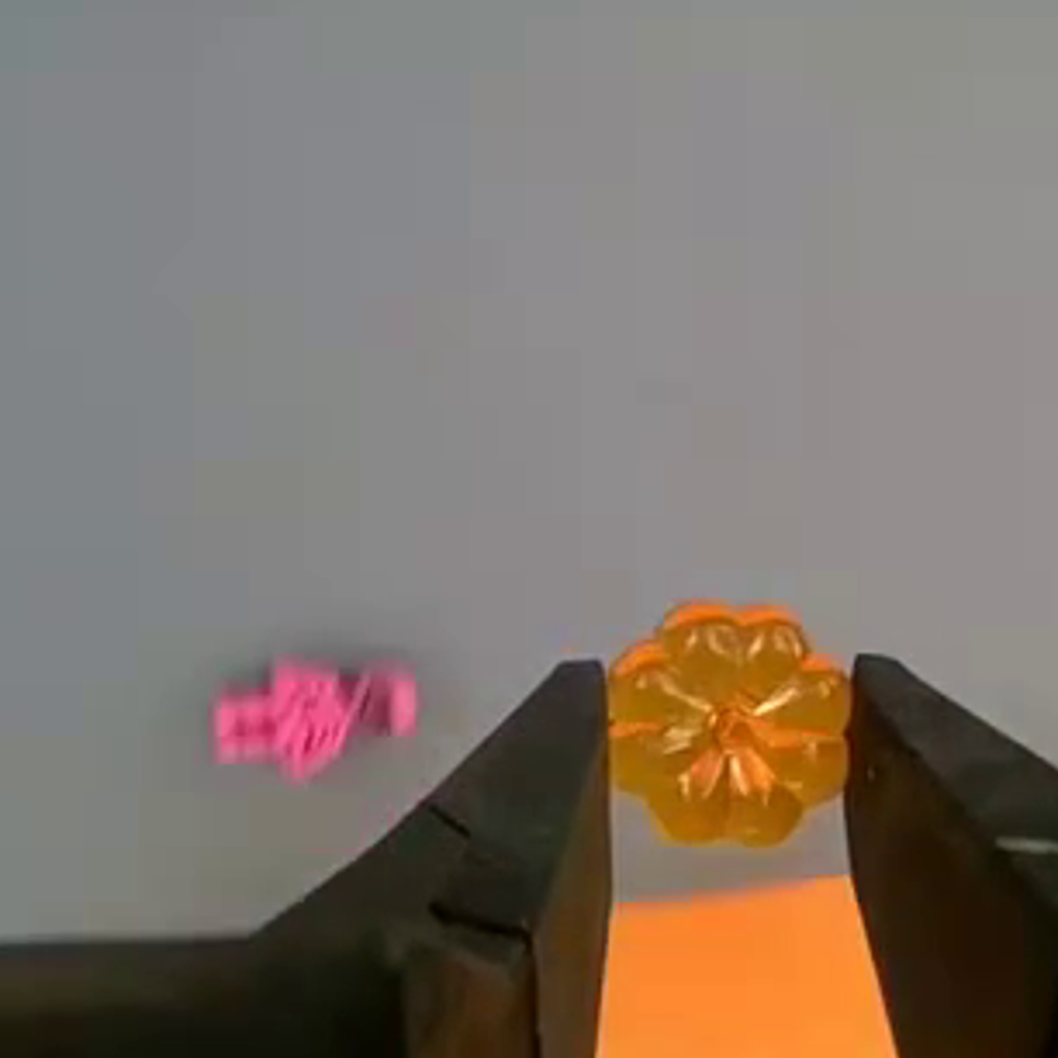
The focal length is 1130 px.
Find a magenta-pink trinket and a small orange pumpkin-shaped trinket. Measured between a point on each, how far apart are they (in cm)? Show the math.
Magenta-pink trinket: at (309, 713), depth ≈ 19.9 cm
Small orange pumpkin-shaped trinket: at (727, 727), depth ≈ 10.1 cm
Difference across the image ≈ 6.7 cm
Depth difference = 19.9 - 10.1 = 9.8 cm
Straight-line distance = sqrt(difference across the image^2 + depth difference^2) = sqrt(6.7^2 + 9.8^2) = 11.9 cm
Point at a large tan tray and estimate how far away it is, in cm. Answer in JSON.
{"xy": [720, 1014], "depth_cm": 25.1}
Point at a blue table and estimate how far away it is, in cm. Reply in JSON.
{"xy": [637, 254], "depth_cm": 21.9}
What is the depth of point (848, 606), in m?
0.25
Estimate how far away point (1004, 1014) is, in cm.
7.3
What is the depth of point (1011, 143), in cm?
24.6
